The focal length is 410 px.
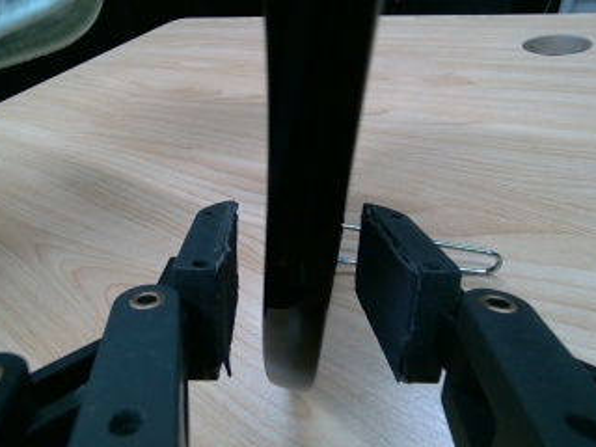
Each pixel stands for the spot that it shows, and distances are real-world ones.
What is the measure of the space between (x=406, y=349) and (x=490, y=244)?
0.448 feet

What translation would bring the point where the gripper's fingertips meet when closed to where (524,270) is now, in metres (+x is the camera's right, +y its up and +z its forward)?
(0.099, -0.014, 0.072)

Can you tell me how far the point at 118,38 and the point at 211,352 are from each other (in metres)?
1.398

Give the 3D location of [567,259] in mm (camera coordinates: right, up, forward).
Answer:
(117, -16, 186)

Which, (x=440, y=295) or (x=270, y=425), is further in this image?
(x=270, y=425)

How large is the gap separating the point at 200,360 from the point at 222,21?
626 mm

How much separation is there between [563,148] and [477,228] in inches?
3.57

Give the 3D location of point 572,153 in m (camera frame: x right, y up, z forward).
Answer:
(0.156, 0.040, 0.243)

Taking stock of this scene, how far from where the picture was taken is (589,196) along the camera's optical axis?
0.705 feet

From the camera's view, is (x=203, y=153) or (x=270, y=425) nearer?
(x=270, y=425)

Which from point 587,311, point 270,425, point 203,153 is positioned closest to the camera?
point 270,425

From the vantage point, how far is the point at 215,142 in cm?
31.1

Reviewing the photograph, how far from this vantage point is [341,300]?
0.183 metres

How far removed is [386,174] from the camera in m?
0.251

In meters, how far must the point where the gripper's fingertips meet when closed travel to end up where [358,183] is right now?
0.143

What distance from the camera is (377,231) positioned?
9.5 cm

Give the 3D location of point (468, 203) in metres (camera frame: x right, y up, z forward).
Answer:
(0.089, 0.010, 0.221)

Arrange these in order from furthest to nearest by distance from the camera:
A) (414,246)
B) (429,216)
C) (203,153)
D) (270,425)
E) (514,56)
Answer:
(514,56)
(203,153)
(429,216)
(270,425)
(414,246)

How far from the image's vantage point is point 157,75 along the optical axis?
1.490ft

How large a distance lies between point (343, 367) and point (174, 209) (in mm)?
149

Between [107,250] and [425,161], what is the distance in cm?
19.9

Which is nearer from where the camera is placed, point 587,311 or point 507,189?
point 587,311

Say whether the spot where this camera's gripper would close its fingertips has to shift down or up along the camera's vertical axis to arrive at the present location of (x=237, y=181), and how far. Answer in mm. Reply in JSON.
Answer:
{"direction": "up", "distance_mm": 34}

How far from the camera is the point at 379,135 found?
0.941 feet

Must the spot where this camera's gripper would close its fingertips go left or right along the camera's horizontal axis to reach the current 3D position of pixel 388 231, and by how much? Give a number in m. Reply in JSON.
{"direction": "right", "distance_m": 0.020}

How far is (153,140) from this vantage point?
12.97 inches

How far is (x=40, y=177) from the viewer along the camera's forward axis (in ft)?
1.013
